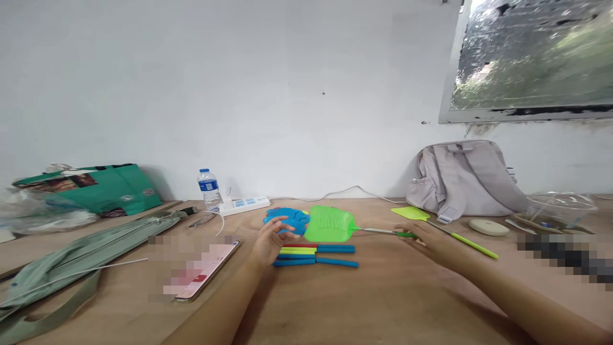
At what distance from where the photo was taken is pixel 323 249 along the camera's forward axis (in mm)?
382

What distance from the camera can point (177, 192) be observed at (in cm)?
79.9

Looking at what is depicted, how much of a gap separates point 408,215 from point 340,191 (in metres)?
0.29

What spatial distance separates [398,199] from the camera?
709 millimetres

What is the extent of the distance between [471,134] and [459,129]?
0.06 m

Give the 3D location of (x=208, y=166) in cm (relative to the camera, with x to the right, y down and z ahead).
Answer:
(-49.9, -5.1, 74.6)

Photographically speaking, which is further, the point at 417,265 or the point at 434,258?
the point at 417,265

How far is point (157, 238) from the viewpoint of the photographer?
1.172 feet

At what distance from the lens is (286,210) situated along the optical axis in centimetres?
59.2

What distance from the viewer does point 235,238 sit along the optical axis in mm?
455

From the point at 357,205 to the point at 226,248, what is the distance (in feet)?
1.60

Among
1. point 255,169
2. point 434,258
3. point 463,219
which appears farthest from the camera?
point 255,169

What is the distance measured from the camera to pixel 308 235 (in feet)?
1.09

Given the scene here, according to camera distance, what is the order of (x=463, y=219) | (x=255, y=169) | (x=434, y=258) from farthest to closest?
(x=255, y=169), (x=463, y=219), (x=434, y=258)

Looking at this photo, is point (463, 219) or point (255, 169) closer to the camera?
point (463, 219)

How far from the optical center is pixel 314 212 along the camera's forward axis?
33.2 cm

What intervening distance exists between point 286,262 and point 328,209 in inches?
7.30

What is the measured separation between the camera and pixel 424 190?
1.883ft

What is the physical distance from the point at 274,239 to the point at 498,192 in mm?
777

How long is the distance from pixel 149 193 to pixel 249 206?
0.51m

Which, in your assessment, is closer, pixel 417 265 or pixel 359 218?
pixel 417 265

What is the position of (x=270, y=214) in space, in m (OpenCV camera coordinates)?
(-0.149, 0.200, 0.565)

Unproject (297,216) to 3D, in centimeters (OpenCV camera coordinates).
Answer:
(-4.8, 20.1, 54.6)
